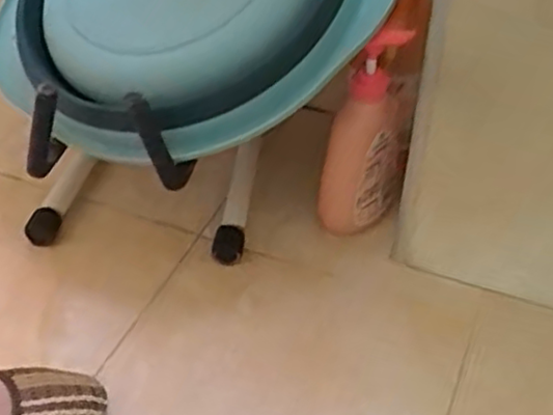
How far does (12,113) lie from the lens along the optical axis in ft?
3.23

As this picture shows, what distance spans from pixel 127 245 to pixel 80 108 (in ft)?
0.58

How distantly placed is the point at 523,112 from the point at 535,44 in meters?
0.07

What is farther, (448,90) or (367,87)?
(367,87)

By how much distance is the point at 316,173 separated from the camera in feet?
2.71

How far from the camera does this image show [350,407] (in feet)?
2.06

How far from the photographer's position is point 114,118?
646 mm

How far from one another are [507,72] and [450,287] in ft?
0.75

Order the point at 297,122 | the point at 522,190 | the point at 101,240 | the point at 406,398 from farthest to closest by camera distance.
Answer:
the point at 297,122 → the point at 101,240 → the point at 522,190 → the point at 406,398

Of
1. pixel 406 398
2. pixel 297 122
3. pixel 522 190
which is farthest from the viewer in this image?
pixel 297 122

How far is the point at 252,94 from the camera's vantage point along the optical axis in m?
0.67

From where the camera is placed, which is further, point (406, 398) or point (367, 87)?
point (367, 87)

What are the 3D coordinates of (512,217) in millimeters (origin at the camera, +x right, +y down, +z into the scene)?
(228, 10, 713)

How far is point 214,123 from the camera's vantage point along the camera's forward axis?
2.124 feet

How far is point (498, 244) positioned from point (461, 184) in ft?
0.23

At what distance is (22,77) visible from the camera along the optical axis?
75.0cm

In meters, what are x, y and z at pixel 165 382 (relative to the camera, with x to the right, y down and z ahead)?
(-0.098, 0.154, 0.658)

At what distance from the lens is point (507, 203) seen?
0.71 metres

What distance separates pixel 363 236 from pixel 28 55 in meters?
0.38

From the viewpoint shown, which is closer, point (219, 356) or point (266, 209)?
point (219, 356)

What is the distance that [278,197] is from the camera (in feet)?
2.74

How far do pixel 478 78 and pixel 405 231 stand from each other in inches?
7.40

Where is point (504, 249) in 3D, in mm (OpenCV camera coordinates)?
(224, 41, 725)
